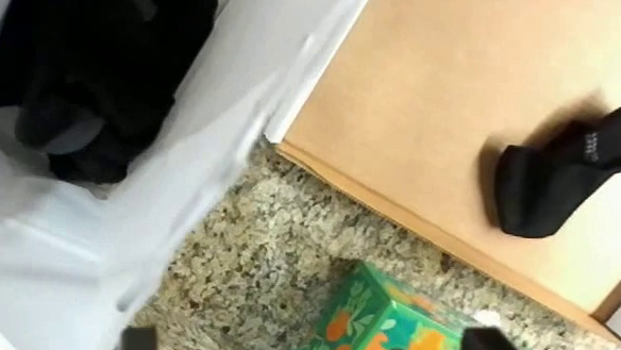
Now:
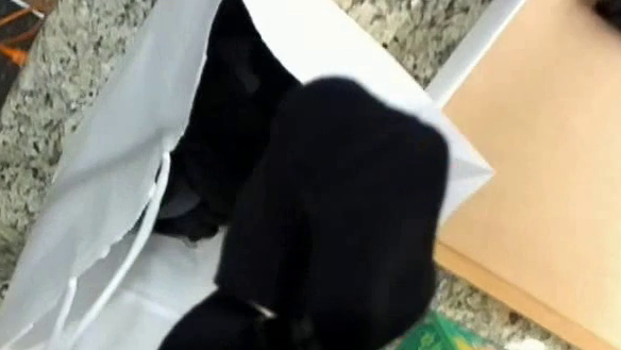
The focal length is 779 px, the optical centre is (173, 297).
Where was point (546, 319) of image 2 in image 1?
[476, 262]
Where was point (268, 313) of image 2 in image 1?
moved
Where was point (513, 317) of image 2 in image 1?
[444, 265]
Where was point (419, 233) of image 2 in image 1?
moved
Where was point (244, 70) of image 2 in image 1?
out of view
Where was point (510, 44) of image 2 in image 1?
out of view
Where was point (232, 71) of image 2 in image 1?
out of view
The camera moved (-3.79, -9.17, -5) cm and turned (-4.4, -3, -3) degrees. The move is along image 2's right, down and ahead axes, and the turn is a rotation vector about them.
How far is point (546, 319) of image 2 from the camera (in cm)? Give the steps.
Same point in image 1: (476, 262)
Lens distortion: small
With the camera's turn undone = (476, 262) rotated by (4.4, 3, 3) degrees = (529, 218)
Disparity in y = 218 - 319 = -101 px
Pixels from centre = 218 - 297 = -79 px
Depth = (focal length × move down - pixels from centre × move ahead) / disparity = (779 × (-9.17) - (-79) × (-5)) / (-101) = (-7143.43 - 395) / (-101) = -7538.43 / (-101) = 74.6 cm
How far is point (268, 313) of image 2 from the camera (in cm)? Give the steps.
Same point in image 1: it moved, so can't triangulate
Depth by eye ≈ 16.8 cm
